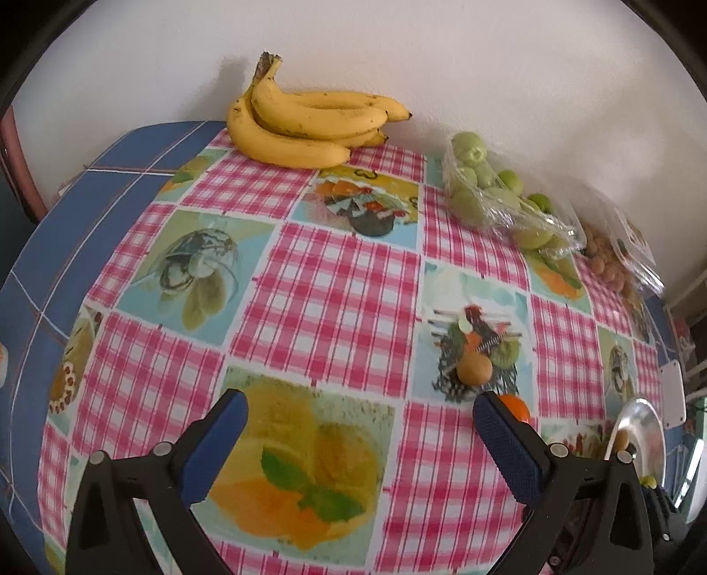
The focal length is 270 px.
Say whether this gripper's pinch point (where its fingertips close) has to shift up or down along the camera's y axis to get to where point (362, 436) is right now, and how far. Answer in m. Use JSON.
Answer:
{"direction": "down", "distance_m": 0.044}

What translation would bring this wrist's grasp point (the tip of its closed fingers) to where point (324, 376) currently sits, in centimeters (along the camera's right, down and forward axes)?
(-2.2, 0.7, 4.1)

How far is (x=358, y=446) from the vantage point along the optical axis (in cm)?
15.4

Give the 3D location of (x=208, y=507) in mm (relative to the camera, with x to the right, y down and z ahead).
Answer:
(-93, 122, 117)

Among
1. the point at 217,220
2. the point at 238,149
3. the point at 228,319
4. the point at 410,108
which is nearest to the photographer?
the point at 228,319

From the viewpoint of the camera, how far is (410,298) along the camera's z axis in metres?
0.210

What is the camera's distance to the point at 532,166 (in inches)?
11.75

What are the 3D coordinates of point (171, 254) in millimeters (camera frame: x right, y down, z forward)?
(-162, -50, 192)

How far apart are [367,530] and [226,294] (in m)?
0.190

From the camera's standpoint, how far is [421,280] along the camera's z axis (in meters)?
0.220

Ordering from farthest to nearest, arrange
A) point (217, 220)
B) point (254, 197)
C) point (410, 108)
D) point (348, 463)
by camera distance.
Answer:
point (410, 108), point (254, 197), point (217, 220), point (348, 463)

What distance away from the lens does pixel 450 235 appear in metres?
0.250

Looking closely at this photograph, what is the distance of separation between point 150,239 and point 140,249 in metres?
0.013

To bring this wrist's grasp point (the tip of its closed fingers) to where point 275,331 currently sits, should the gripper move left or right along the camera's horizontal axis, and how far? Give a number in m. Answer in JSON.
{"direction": "left", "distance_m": 0.056}

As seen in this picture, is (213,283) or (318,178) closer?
(213,283)

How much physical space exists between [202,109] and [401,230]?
0.399 m

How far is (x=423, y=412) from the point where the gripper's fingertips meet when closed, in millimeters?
69

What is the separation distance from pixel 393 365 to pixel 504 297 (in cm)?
13.2

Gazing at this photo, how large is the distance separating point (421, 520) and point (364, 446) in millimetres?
67

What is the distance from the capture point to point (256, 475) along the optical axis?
0.135 metres

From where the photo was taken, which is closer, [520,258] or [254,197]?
[254,197]

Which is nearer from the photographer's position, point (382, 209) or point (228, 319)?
point (228, 319)

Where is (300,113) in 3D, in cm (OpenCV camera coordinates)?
(-6.1, -21.0, 22.7)

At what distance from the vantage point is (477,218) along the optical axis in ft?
0.798

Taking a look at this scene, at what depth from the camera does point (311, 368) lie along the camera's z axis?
173 mm

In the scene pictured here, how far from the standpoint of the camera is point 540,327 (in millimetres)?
222

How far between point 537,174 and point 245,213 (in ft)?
1.316
